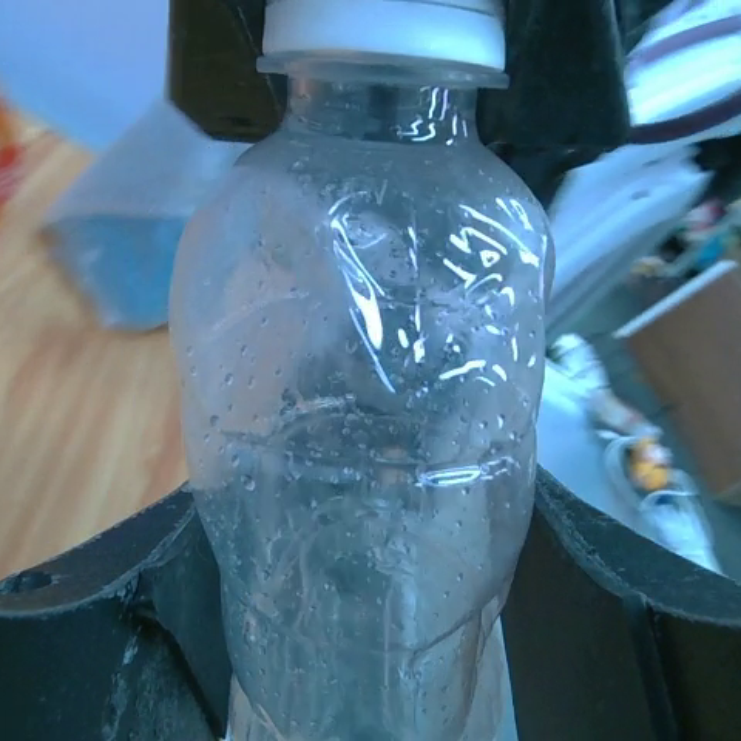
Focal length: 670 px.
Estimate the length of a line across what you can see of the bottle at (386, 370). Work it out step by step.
True span ≈ 5.1 cm
Opposite edges: (179, 370), (544, 370)
Span in the image = 544 − 179 = 365 px
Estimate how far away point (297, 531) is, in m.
0.09
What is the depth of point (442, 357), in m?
0.08
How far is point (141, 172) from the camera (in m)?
0.45
